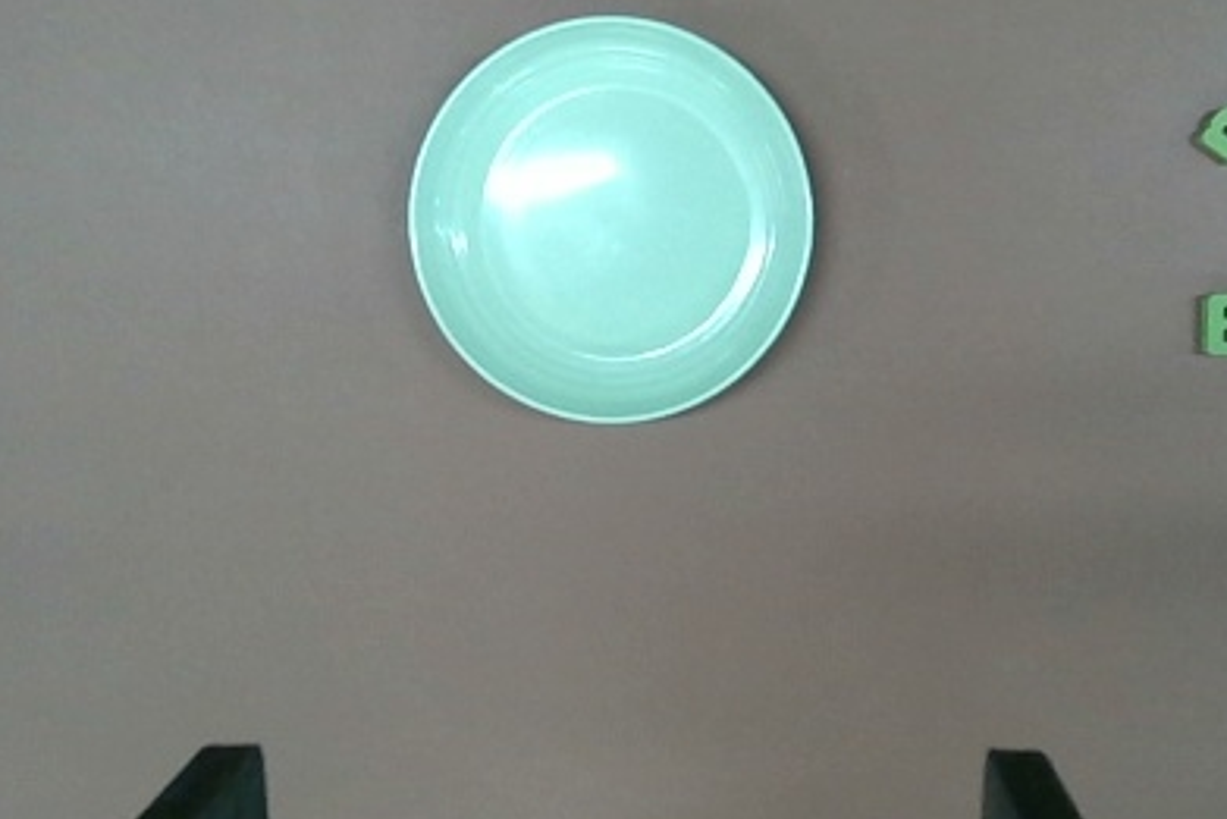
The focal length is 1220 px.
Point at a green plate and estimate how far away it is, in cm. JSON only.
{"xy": [610, 180], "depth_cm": 61.9}
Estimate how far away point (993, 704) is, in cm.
64.4
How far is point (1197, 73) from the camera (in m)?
0.608
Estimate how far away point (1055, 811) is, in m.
0.132
